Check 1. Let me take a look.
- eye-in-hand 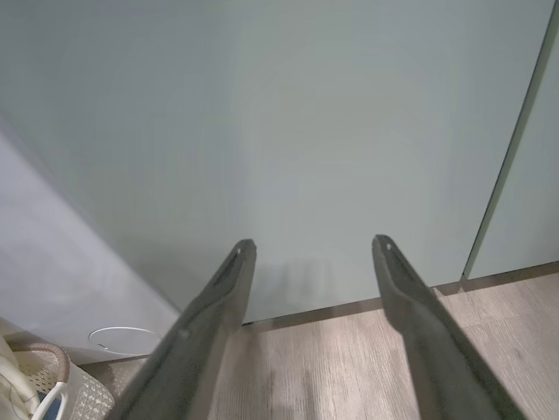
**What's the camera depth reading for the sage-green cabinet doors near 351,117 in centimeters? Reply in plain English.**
I'd say 22.8 cm.

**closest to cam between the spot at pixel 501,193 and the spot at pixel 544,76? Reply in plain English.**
The spot at pixel 544,76 is nearer the lens.

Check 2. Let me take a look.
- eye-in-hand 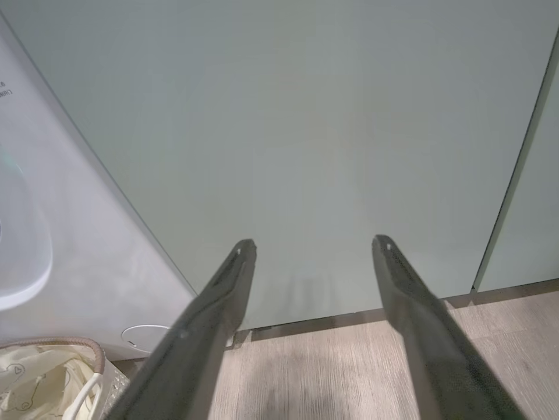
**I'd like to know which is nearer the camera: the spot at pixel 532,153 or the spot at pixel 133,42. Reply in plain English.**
Looks like the spot at pixel 133,42.

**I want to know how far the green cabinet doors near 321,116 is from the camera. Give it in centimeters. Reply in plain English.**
24.9 cm from the camera.

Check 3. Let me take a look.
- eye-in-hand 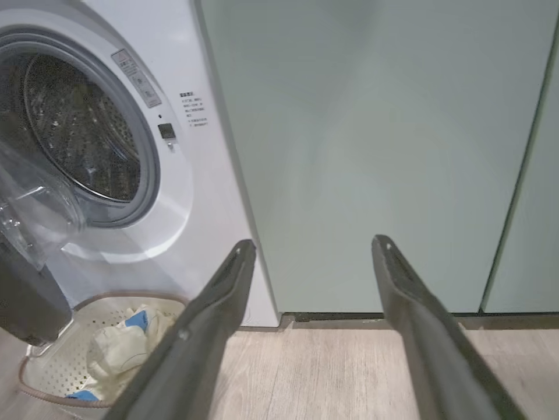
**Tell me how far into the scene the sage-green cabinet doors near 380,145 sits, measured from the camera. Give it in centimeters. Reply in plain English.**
39.0 cm or so.

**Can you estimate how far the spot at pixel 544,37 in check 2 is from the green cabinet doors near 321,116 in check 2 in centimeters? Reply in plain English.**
Around 19.6 cm.

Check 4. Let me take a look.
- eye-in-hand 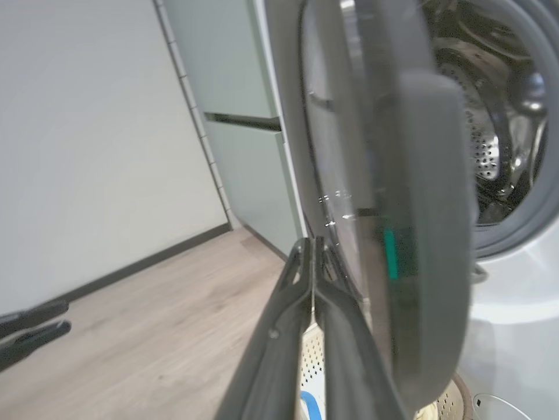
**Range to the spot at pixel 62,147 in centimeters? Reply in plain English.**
It's about 101.9 cm away.

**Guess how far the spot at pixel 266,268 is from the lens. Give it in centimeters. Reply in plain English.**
101.4 cm from the camera.

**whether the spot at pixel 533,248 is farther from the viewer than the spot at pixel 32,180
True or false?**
false

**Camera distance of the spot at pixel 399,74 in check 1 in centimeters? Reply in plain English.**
The depth is 20.6 cm.

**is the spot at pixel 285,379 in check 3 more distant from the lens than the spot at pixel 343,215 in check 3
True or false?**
true

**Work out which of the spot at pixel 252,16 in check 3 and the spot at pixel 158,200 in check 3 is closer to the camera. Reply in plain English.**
I'd say the spot at pixel 252,16 in check 3.

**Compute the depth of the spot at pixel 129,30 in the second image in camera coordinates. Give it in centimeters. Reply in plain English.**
Approximately 21.0 cm.

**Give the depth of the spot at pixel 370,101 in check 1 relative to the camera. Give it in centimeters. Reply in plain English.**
I'd estimate 21.9 cm.

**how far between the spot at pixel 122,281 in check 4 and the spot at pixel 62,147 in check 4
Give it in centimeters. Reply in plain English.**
They're about 51.2 cm apart.

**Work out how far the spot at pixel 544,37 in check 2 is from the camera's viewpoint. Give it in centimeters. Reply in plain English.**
Somewhere near 20.1 cm.

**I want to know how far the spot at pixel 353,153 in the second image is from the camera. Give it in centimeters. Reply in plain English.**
Looks like 27.1 cm.

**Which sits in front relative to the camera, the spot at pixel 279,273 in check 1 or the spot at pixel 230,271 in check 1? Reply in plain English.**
The spot at pixel 230,271 in check 1, I think.

